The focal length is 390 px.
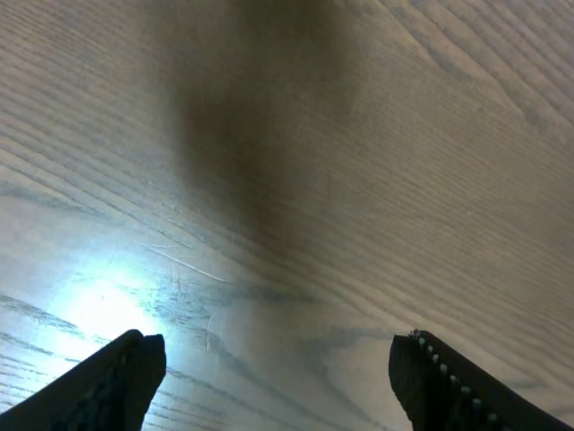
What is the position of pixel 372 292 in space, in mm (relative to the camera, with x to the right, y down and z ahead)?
(60, 54, 273)

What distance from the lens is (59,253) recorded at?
0.22 meters

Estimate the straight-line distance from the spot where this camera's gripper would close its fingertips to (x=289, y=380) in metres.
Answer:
0.18

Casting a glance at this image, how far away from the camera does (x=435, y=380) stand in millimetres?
79

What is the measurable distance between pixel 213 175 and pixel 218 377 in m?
0.13

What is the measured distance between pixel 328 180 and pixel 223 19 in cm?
11.8

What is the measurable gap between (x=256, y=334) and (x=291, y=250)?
0.06m

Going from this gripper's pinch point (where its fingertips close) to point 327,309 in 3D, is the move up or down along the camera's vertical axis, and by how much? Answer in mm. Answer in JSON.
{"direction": "down", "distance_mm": 30}

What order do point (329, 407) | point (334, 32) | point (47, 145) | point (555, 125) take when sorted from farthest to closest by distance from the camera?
1. point (555, 125)
2. point (329, 407)
3. point (334, 32)
4. point (47, 145)

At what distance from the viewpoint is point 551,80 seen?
0.30m

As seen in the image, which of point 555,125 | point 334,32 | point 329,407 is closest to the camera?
point 334,32

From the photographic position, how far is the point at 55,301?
219 mm

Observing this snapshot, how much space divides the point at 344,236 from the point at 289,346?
8.2 cm

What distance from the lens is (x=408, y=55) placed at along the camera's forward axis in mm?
266

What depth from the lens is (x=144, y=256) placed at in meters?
0.23

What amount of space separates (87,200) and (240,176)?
90mm

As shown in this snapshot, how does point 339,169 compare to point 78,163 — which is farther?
point 339,169

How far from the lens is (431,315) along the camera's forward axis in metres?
0.29

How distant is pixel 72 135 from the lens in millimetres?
215

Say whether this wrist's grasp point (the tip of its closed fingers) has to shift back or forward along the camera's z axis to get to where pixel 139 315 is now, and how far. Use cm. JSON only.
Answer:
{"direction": "forward", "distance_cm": 13.7}

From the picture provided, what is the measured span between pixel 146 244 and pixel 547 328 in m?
0.32

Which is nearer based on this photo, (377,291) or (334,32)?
(334,32)

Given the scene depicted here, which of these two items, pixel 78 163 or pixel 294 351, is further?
pixel 294 351

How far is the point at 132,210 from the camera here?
226 millimetres

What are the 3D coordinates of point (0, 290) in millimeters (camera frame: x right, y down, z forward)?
(-160, 42, 211)

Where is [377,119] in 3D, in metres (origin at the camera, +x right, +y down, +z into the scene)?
(0.061, -0.065, 0.264)

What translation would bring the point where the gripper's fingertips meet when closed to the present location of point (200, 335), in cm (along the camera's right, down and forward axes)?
(-5.2, 4.2, 14.8)
